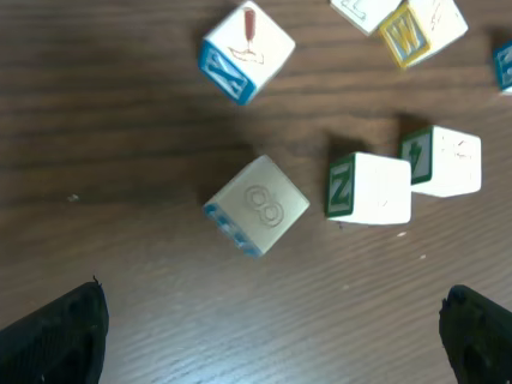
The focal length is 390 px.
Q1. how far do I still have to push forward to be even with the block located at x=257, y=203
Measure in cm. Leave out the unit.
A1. 6.7

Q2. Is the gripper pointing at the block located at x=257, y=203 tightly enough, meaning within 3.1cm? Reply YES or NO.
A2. YES

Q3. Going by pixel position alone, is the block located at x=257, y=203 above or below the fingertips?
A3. above

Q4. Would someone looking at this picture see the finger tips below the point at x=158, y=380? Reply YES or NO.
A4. NO

